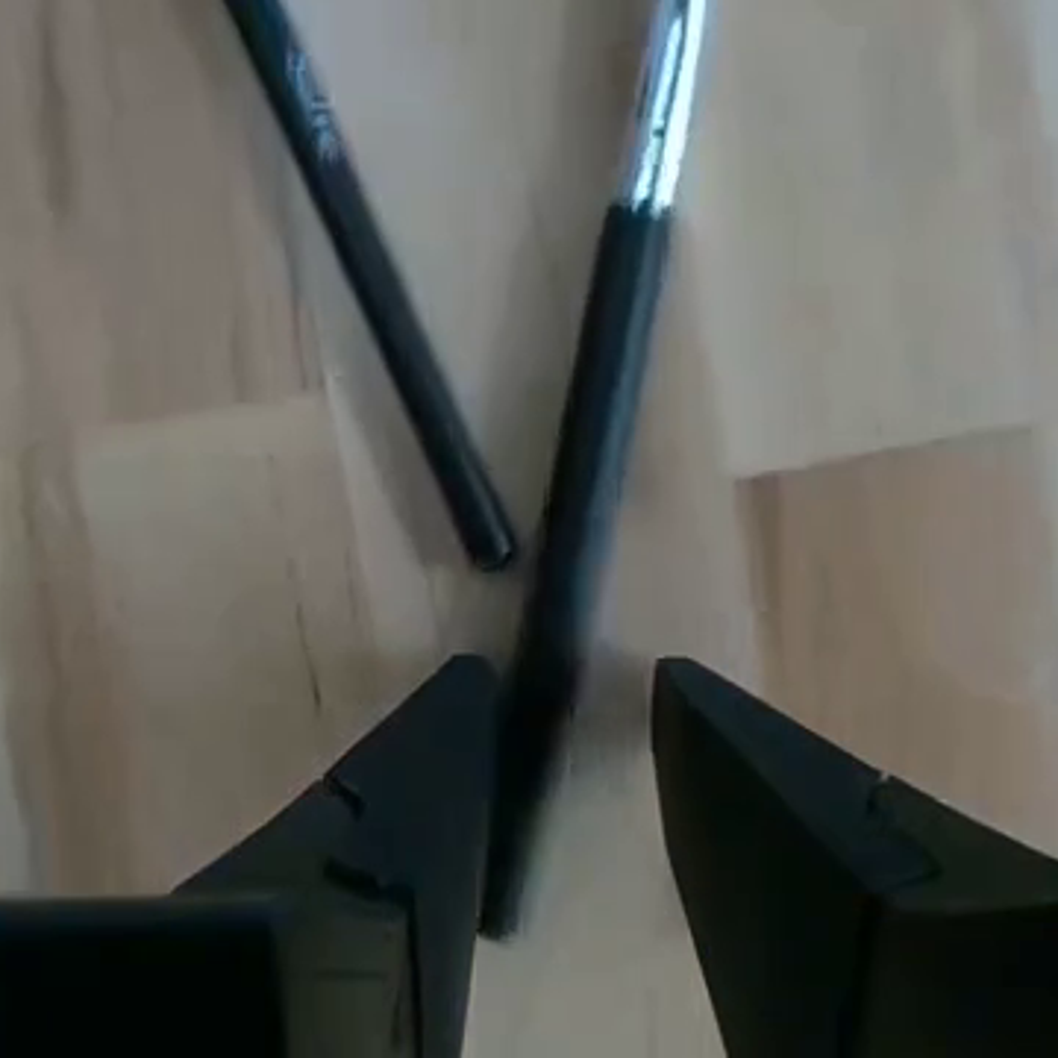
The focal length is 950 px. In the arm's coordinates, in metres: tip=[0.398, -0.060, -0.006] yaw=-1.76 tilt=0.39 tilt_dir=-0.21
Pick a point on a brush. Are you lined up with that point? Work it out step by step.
Brush: at (589, 412)
Where the gripper would land: (585, 689)
Offset right in the image ≈ 0.000 m
Offset up in the image ≈ 0.032 m
Image right, in the arm's axes = (cos(yaw), sin(yaw)) = (cos(-1.76), sin(-1.76)) = (-0.188, -0.982)
Image up, in the arm's axes = (-sin(yaw), cos(yaw)) = (0.982, -0.188)
Move = offset right × image right + offset up × image up = 0.000 × (-0.188, -0.982) + 0.032 × (0.982, -0.188) = (0.031, -0.006) m
New position = tip + move = (0.398, -0.060) + (0.031, -0.006) = (0.429, -0.066) m
Length of the move = √(0.031² + (-0.006)²) = 0.032 m
Lined up (within 0.02 m)? 0.032 ≥ 0.02, so no
